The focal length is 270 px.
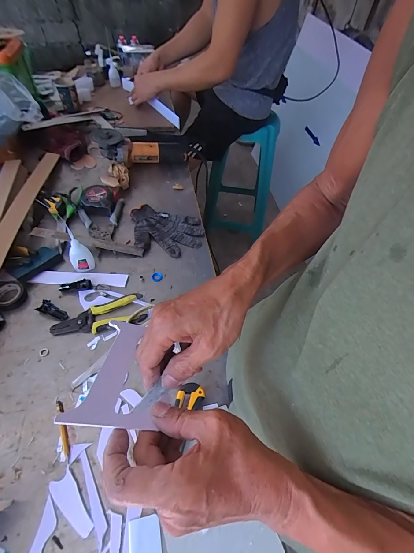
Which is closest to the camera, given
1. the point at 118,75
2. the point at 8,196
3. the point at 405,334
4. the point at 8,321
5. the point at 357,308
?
the point at 405,334

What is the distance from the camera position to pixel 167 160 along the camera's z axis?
2.861ft

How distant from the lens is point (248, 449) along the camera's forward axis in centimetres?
20.3

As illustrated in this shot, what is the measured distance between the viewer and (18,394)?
0.446 m

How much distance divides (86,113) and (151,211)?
1.834 feet

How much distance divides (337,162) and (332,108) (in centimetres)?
161.3

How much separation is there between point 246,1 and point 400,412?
3.564 ft

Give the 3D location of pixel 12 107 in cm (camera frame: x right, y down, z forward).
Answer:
(-47.6, -41.3, 66.6)

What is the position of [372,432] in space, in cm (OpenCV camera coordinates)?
(12.8, 12.0, 21.0)

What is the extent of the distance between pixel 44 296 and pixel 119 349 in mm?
368

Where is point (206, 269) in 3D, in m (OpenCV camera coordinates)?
(-0.002, -0.016, 0.622)

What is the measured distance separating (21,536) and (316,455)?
391 mm

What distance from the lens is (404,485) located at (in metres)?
0.197

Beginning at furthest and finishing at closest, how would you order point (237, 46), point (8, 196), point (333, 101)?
point (333, 101) > point (237, 46) > point (8, 196)

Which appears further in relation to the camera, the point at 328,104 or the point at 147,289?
the point at 328,104

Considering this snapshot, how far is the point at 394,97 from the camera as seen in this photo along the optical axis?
0.654 ft

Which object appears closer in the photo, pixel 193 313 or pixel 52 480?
pixel 193 313

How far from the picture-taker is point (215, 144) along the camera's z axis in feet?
3.837

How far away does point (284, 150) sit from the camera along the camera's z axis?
1698 millimetres

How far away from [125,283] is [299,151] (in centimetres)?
157.2

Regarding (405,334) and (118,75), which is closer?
(405,334)

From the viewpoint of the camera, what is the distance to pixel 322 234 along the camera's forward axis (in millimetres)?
344

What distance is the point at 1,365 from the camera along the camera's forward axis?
18.54 inches
